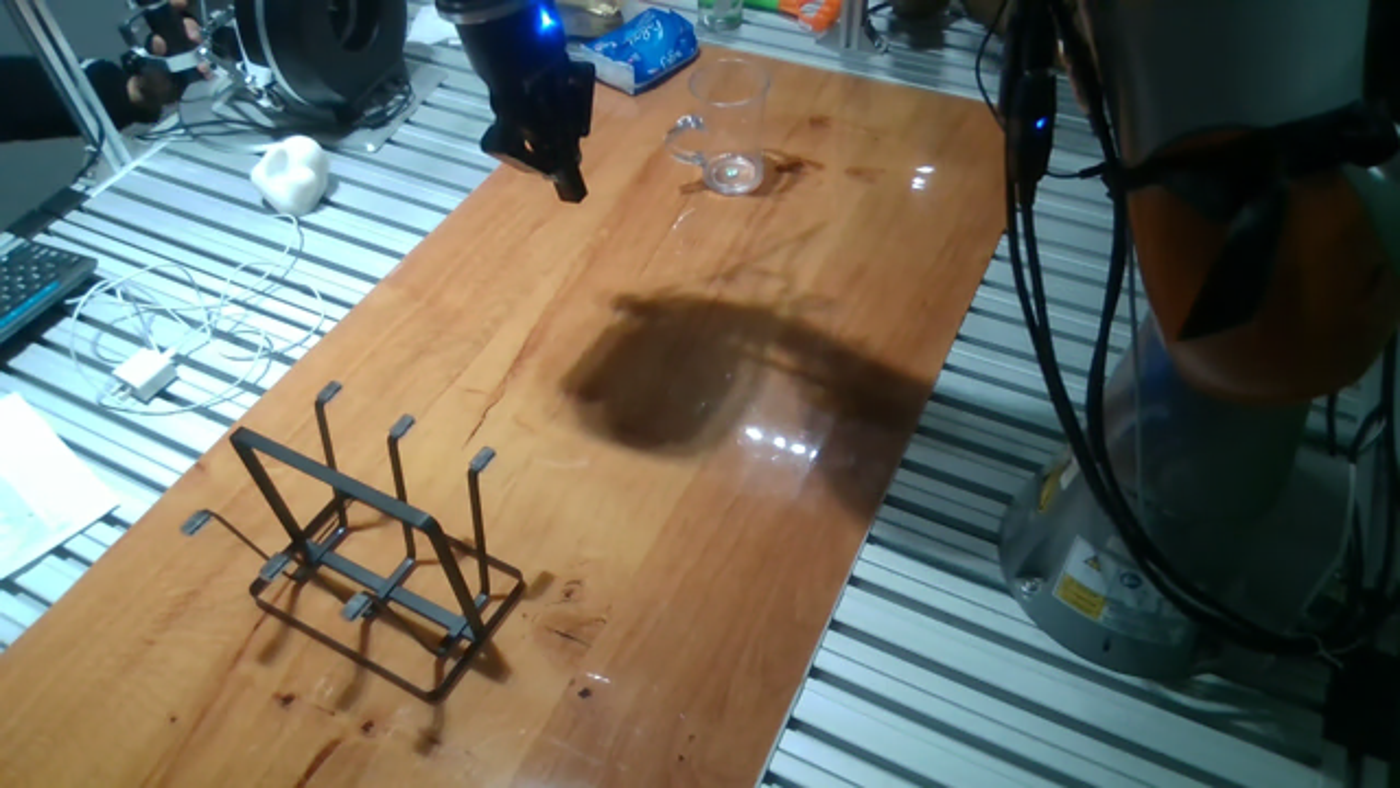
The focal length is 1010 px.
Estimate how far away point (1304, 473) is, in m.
0.651
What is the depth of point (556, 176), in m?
0.814
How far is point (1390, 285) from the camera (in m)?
0.478
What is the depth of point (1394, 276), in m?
0.478
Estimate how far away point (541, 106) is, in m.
0.760
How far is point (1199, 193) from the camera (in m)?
0.487
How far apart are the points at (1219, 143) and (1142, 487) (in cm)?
26.8
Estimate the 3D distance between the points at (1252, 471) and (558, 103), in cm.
55.9
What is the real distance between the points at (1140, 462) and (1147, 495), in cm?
2.2
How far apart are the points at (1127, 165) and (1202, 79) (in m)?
0.055
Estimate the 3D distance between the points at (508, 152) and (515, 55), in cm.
7.0
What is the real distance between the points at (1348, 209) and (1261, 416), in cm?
11.1
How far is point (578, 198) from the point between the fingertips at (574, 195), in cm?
1.4
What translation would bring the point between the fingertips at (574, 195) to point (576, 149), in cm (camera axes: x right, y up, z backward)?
0.6, 3.1, 3.0
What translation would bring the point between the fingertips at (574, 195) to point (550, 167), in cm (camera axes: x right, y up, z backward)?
-1.2, 1.2, 5.3
